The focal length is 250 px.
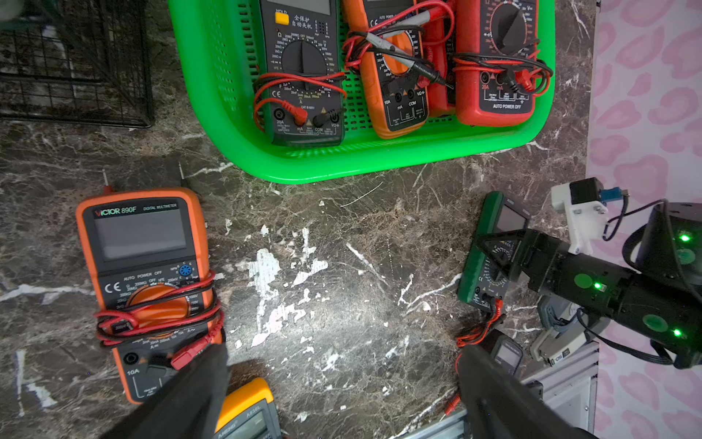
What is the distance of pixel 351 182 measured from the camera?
12.00 inches

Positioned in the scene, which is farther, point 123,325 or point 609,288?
point 609,288

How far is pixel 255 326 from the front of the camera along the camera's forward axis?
27.6 cm

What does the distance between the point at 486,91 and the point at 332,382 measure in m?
0.361

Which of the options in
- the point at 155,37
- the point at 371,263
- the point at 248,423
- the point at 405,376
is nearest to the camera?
the point at 155,37

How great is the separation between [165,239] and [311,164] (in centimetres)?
13.5

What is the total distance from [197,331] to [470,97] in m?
0.330

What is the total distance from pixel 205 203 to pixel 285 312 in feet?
0.468

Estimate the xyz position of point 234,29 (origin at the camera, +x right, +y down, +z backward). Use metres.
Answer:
(-0.106, -0.174, -0.241)

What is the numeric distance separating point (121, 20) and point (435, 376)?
0.546 metres

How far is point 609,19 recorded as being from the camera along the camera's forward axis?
514 mm

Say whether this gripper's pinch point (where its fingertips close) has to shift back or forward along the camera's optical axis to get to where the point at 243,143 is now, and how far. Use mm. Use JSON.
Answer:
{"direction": "forward", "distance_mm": 77}

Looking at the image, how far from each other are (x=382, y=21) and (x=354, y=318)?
1.050ft

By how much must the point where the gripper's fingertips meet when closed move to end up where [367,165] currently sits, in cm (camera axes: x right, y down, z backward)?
(2.0, -9.2, -10.8)

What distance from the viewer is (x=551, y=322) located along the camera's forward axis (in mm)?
469

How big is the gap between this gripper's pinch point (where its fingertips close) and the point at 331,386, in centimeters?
27.0

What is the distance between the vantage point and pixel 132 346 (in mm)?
202

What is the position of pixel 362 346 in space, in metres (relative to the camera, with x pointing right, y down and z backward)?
(0.026, 0.160, -0.331)

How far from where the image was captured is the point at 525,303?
457mm

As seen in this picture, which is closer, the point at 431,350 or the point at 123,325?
the point at 123,325

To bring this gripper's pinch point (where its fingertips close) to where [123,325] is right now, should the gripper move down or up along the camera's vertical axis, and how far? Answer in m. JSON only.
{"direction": "down", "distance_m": 0.030}

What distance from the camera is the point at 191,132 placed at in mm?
239

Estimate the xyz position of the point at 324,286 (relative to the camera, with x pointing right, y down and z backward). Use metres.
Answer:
(-0.024, 0.077, -0.303)

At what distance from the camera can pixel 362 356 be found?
0.332 meters

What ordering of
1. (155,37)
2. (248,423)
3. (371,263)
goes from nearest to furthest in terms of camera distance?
(155,37), (248,423), (371,263)

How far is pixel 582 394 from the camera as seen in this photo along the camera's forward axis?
0.566 m
